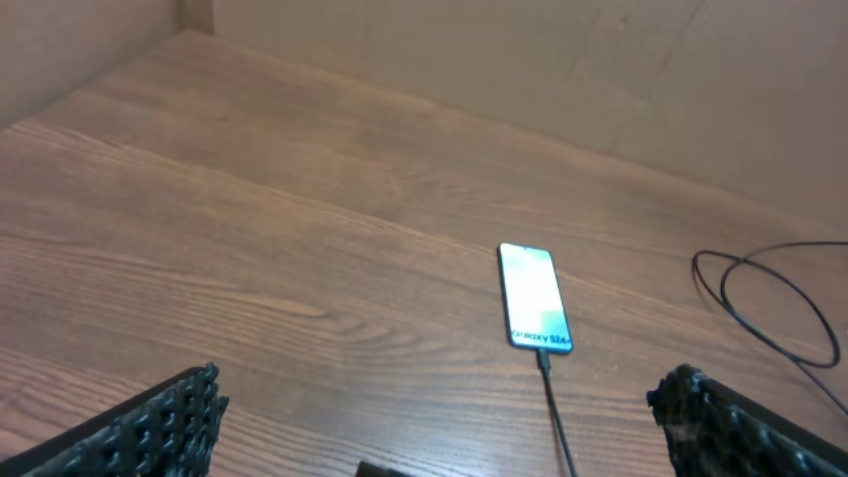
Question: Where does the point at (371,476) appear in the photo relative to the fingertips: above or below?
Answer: Below.

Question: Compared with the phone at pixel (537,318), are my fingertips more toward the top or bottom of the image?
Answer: Bottom.

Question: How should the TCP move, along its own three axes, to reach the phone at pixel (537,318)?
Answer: Right: 5.2 in, down: 9.2 in, forward: 13.5 in.

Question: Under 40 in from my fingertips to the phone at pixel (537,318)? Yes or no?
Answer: Yes.

